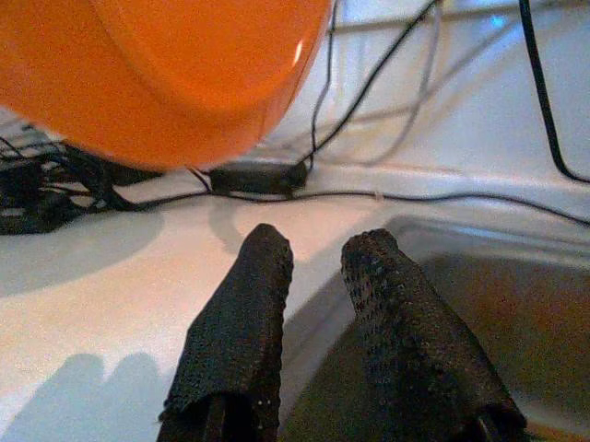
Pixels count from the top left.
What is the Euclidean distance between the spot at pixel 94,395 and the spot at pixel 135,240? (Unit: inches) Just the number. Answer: 8.1
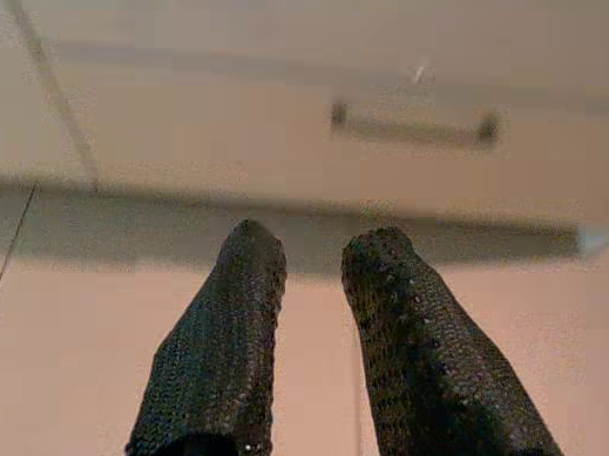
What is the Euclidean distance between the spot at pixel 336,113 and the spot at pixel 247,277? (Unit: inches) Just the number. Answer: 20.1
